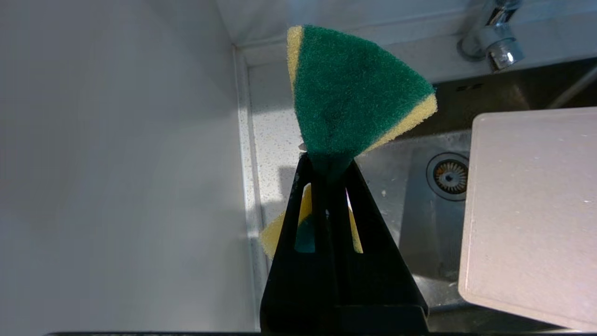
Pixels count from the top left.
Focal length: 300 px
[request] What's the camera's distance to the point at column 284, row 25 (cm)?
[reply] Somewhere near 52.1 cm.
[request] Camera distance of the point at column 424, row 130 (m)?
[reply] About 0.711 m.
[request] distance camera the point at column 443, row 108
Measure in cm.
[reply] Maybe 63.8 cm.
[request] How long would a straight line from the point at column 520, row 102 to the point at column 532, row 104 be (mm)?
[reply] Best guess: 34 mm.
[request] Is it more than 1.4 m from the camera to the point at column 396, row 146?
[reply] no
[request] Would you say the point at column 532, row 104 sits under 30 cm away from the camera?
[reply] no
